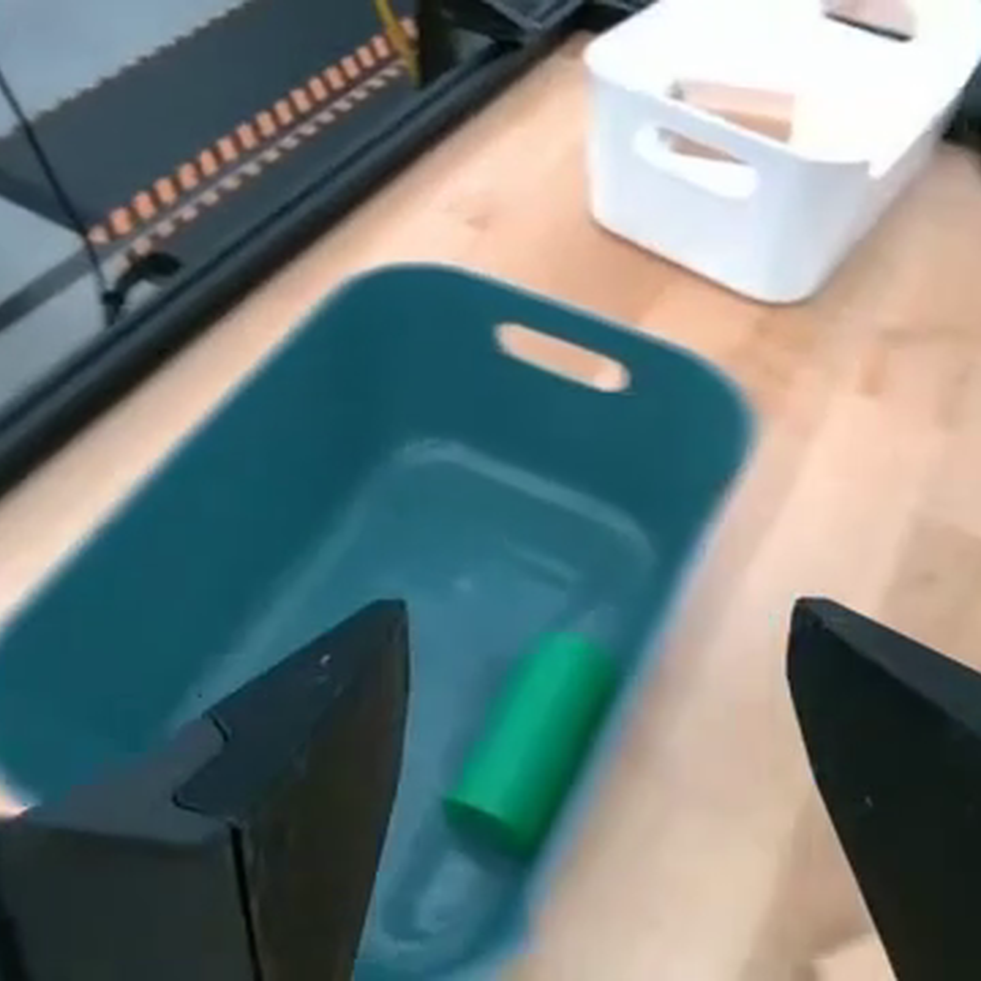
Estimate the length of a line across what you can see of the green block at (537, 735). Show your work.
Actual span: about 6.4 cm
Edge pixels: (486, 834), (590, 636)
Span in the image = sqrt((590 - 486)^2 + (834 - 636)^2) = 224 px
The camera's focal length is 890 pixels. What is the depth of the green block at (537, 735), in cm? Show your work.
Distance from the camera = focal length * actual span / span in the image = 890 * 6.4 / 224 = 25.4 cm
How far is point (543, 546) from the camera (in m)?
0.32
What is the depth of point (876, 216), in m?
0.43
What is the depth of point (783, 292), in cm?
40.0
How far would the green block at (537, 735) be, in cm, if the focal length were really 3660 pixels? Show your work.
Distance from the camera = focal length * actual span / span in the image = 3660 * 6.4 / 224 = 104.6 cm
